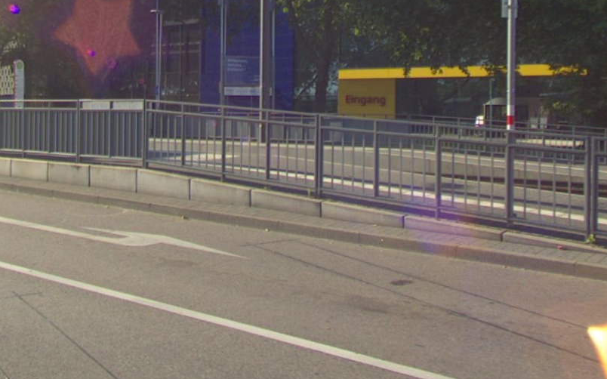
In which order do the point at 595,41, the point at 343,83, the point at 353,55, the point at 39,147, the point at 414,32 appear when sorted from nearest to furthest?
the point at 39,147, the point at 595,41, the point at 414,32, the point at 353,55, the point at 343,83

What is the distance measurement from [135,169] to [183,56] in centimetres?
6579

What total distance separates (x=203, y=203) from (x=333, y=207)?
191cm

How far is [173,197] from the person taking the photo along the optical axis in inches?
393

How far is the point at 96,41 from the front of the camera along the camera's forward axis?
179 ft

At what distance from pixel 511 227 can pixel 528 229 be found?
0.15 meters

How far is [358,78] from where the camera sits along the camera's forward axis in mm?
63978

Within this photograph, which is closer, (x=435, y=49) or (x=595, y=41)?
(x=595, y=41)

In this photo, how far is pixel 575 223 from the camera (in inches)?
322

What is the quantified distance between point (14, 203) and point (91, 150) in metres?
1.36

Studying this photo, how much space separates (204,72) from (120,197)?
211 ft

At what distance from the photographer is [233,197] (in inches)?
371

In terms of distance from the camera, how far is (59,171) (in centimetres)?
1119

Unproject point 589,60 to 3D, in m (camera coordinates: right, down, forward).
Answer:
(11.59, -5.28, 33.27)

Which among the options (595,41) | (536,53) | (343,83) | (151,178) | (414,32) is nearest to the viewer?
(151,178)

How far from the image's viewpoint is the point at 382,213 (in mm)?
8432

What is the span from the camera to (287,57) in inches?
2670

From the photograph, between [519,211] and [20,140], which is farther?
[20,140]

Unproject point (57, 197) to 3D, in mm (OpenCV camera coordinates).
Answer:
(-3535, 146, 10529)

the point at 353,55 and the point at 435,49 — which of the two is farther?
the point at 353,55

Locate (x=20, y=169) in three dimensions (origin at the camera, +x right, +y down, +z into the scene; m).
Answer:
(-4.60, -0.27, 11.77)

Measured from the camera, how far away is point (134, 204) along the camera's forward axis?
9.85m

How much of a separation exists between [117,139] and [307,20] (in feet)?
105
